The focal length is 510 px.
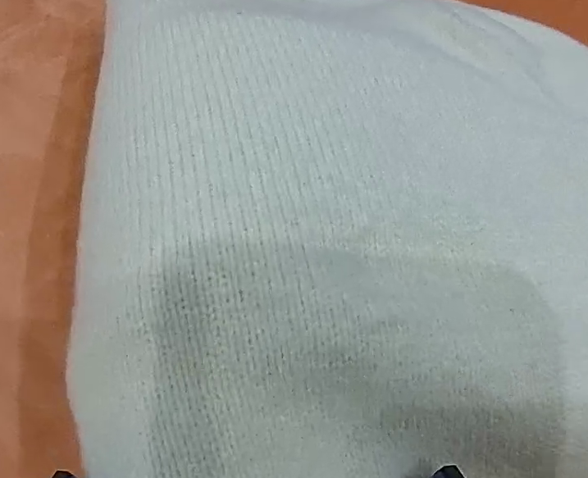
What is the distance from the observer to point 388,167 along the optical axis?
5.29 inches

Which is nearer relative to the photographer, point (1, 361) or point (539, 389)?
point (539, 389)

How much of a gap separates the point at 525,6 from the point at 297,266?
36.9cm

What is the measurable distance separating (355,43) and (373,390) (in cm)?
11.7

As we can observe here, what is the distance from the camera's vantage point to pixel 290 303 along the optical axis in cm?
10.8

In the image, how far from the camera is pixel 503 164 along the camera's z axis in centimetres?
15.1

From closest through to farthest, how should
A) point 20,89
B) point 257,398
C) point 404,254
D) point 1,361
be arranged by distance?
point 257,398, point 404,254, point 1,361, point 20,89

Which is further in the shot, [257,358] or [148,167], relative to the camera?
[148,167]

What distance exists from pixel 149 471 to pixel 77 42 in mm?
264

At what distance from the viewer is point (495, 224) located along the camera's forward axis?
136mm

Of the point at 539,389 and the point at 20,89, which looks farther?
the point at 20,89

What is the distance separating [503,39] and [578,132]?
0.199ft

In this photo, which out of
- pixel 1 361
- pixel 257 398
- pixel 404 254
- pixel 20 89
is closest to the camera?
pixel 257 398

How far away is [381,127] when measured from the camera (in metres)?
0.143

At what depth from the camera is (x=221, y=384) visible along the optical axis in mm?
101

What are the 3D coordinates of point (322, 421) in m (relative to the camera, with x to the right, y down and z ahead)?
(0.006, 0.038, 0.101)

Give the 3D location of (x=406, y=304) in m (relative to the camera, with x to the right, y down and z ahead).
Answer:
(0.026, 0.014, 0.114)

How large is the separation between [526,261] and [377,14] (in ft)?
0.410

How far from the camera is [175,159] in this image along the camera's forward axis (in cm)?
12.6

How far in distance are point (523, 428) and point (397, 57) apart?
0.408 feet

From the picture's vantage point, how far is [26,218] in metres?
0.196

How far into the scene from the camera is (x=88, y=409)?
107 mm

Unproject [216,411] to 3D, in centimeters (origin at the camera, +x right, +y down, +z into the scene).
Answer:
(-1.6, 3.5, 9.9)
